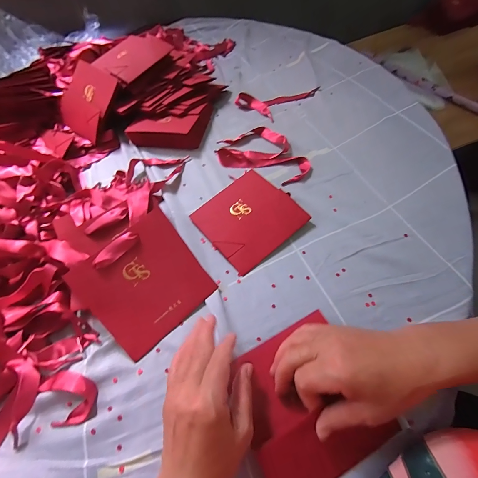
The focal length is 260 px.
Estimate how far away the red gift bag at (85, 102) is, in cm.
54.7
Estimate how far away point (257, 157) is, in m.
0.484
